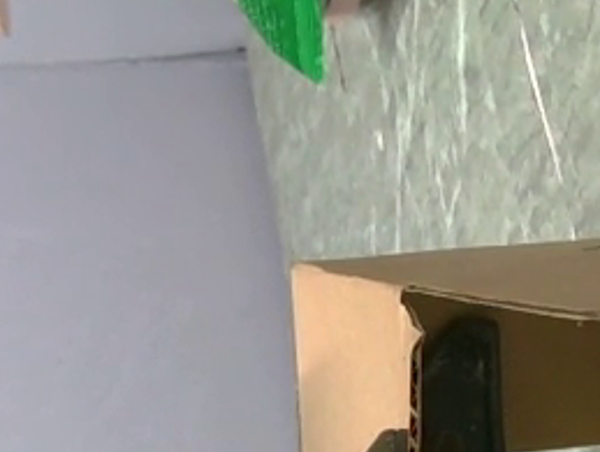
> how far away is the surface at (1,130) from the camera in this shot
Depth: 868 mm.
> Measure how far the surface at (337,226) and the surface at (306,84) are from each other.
Best guess: 107 mm.
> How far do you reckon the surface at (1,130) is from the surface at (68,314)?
My estimate is 177 mm.
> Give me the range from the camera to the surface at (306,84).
Its depth is about 661 mm.
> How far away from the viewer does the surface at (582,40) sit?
Looks like 287 mm.
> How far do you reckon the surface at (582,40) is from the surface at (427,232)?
Straight line: 174 mm.
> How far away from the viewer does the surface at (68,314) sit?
Approximately 815 mm.
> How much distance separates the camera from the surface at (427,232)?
447 mm from the camera.
